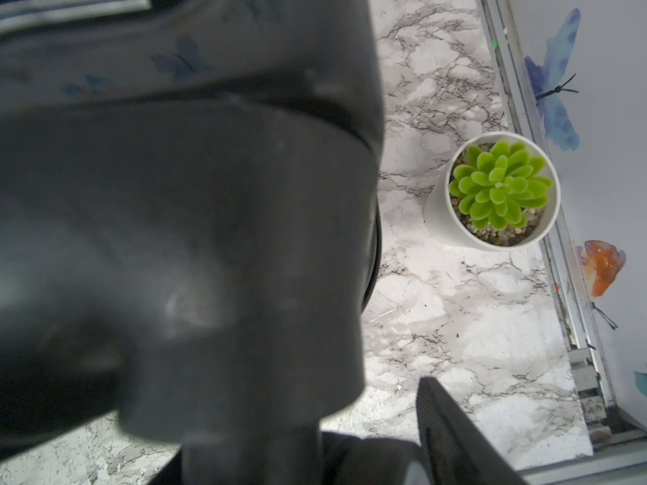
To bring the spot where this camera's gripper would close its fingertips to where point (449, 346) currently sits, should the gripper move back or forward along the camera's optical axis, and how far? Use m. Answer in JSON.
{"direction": "forward", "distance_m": 0.187}

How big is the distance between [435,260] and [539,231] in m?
0.099

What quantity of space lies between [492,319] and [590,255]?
0.159 m

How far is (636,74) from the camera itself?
248 mm

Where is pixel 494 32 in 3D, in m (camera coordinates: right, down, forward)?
(0.226, -0.259, 0.352)

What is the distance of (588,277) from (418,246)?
228mm

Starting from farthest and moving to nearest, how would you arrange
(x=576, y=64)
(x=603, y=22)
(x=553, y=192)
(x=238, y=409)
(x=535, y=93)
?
(x=535, y=93) → (x=576, y=64) → (x=603, y=22) → (x=553, y=192) → (x=238, y=409)

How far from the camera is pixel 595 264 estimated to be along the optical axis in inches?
12.52

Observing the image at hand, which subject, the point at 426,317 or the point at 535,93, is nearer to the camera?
the point at 426,317

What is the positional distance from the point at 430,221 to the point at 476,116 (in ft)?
0.464

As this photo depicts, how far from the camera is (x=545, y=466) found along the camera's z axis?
0.882ft

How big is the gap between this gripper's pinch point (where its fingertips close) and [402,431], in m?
0.232

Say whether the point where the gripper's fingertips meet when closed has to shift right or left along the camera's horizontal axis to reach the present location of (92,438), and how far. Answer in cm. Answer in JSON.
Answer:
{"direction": "left", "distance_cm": 23.4}

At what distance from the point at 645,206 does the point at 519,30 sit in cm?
26.9

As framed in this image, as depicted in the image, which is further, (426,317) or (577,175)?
(577,175)

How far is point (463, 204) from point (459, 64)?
0.216 meters

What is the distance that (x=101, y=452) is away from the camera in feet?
0.902

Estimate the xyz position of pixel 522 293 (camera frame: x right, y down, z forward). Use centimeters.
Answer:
(21.4, 5.1, 28.9)

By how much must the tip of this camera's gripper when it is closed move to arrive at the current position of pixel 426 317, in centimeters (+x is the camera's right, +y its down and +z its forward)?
(10.7, 2.4, 19.1)

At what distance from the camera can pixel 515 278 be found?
290 mm

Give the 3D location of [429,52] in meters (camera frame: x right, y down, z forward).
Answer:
(0.128, -0.214, 0.324)

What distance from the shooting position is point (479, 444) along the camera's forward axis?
0.065 meters

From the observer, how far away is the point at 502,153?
0.192 meters

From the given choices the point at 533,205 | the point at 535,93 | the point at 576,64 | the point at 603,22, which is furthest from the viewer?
the point at 535,93

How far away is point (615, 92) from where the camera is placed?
26.7 cm

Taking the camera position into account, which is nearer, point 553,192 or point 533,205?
point 533,205

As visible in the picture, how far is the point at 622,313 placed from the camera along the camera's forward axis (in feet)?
0.969
